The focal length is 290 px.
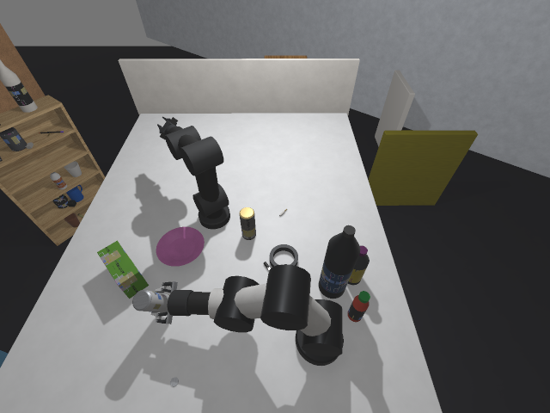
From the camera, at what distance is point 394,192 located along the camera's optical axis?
2249 millimetres

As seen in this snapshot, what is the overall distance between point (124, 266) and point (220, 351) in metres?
0.40

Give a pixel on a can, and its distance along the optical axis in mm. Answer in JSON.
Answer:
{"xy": [247, 223], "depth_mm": 1016}

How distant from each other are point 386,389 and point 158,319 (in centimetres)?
64.1

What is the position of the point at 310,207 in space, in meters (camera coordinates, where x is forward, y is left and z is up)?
(1.205, -0.147, -0.005)

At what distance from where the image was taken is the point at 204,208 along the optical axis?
3.406 feet

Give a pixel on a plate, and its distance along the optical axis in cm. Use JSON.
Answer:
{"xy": [180, 246], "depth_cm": 107.3}

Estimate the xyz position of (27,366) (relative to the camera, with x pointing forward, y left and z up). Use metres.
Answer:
(0.812, 0.690, -0.446)

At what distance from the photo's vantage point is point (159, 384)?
2.577 feet

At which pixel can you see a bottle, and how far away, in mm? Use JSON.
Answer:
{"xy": [339, 262], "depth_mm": 785}

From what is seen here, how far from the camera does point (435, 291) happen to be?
187.8cm

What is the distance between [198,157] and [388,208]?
73.53 inches

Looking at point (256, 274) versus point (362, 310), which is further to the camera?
point (256, 274)

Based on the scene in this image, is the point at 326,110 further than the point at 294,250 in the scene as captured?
Yes

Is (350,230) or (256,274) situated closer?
(350,230)

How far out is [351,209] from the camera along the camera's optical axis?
1200 mm

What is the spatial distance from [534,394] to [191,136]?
2087 mm

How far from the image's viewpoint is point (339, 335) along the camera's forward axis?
73.8 centimetres

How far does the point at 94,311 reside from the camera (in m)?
0.92

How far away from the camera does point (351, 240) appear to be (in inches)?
29.59
